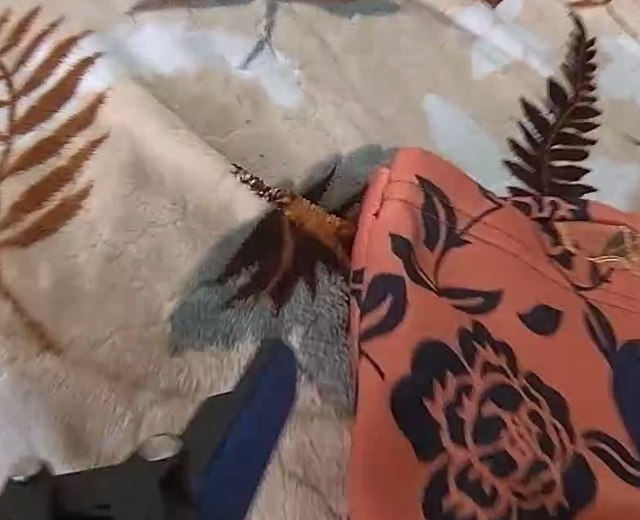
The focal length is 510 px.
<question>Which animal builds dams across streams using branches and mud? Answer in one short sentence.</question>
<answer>Beavers build dams from branches and mud.</answer>
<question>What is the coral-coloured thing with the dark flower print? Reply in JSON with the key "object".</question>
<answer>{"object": "a piece of stitched fabric, possibly a bag or garment"}</answer>
<question>Which is the more distant of the surface at (34,187) and the surface at (637,72)?</question>
<answer>surface at (637,72)</answer>
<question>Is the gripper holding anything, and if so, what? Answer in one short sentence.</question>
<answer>The gripper doesn't appear to be holding anything.</answer>
<question>What is the depth separation between the surface at (475,457) and the surface at (240,318), the farther of the two, in m?</question>
<answer>0.029</answer>
<question>Which is nearer to the camera, would you say: the surface at (67,401) or the leaf-patterned blanket at pixel (42,141)?</question>
<answer>surface at (67,401)</answer>
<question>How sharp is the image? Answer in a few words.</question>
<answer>Somewhat soft and slightly blurry.</answer>
